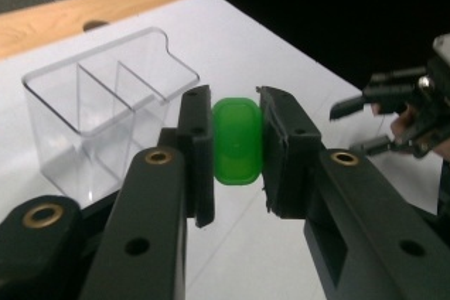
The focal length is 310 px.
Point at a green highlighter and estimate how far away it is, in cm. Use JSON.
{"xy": [237, 113], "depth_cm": 10.2}
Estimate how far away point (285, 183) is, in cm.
8.8
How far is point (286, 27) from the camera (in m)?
0.942
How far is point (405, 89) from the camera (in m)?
0.334
